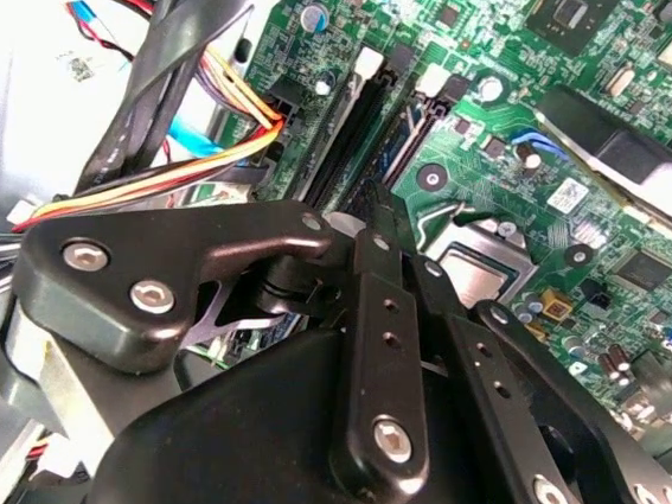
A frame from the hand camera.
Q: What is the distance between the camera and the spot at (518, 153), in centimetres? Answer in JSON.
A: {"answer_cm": 17.2}
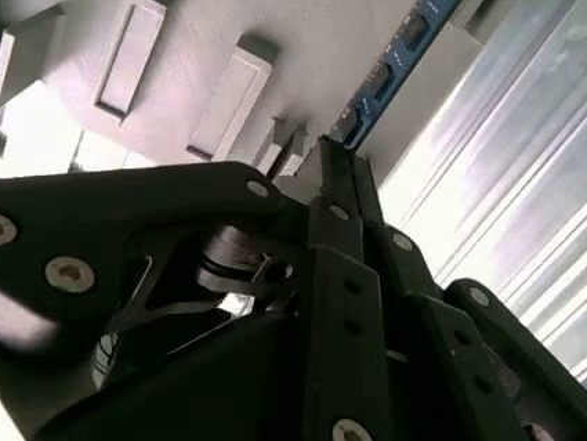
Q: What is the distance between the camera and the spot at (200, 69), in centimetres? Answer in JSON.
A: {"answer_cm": 23.7}
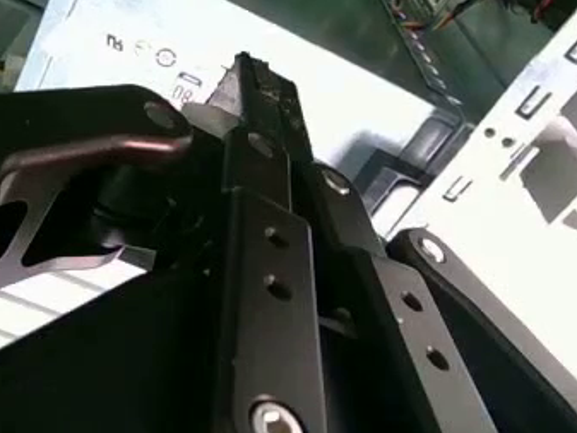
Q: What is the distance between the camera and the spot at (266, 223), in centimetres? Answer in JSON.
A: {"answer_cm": 9.8}
